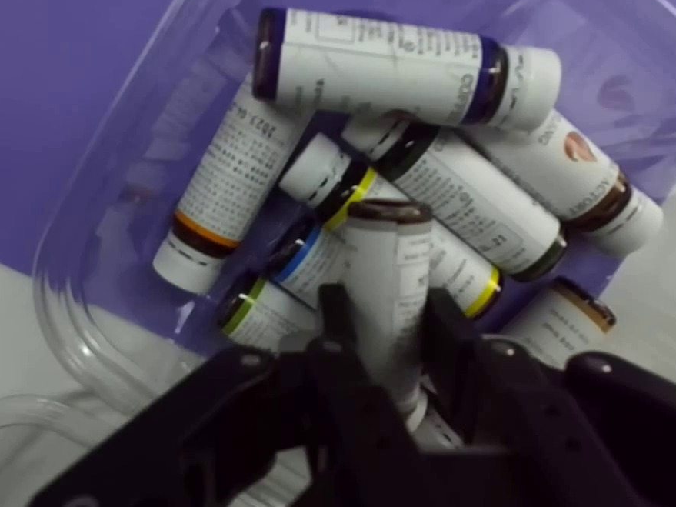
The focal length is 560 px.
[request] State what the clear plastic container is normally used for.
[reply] Holding or storing items
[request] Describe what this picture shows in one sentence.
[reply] A black robotic gripper holds a small labelled bottle above a clear plastic container filled with similar bottles.
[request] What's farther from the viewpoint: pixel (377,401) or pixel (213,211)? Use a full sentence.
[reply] Of pixel (377,401) and pixel (213,211), the more distant from the viewpoint is pixel (213,211).
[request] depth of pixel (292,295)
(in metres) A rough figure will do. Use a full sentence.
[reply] The distance from the camera to pixel (292,295) comes out to 0.19 metres.
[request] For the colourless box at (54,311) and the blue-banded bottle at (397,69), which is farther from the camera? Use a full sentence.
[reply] Of the colourless box at (54,311) and the blue-banded bottle at (397,69), the camera is farther from the colourless box.
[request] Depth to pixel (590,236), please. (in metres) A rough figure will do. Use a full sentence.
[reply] Pixel (590,236) is at a depth of 0.19 metres.
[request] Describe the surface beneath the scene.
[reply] The scene rests on a surface that is partly purple and partly whitish grey.
